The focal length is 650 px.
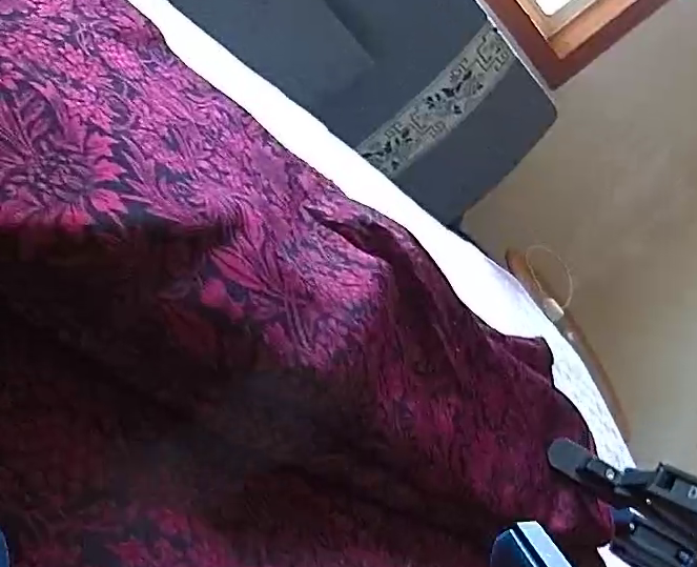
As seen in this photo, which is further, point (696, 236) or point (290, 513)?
point (696, 236)

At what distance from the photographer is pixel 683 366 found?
1.723 meters

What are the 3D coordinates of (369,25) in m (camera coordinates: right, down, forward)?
(0.052, -0.491, 1.180)

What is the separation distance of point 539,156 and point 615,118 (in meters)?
0.261

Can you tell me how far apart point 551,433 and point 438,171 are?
115.3cm

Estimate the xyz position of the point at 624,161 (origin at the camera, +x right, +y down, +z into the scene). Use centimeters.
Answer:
(82.9, -37.1, 180.0)

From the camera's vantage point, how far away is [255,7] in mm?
1008

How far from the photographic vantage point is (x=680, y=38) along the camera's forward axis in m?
1.549

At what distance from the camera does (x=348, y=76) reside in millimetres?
1149

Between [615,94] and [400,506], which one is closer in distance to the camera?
[400,506]

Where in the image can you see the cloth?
(55, 285)

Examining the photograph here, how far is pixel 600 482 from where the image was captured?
0.997ft

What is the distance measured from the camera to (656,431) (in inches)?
67.04

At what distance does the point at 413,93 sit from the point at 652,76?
822 mm

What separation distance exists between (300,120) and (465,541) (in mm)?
341

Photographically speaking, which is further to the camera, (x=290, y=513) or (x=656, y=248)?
(x=656, y=248)

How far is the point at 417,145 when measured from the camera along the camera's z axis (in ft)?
4.466

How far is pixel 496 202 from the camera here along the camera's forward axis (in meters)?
1.790
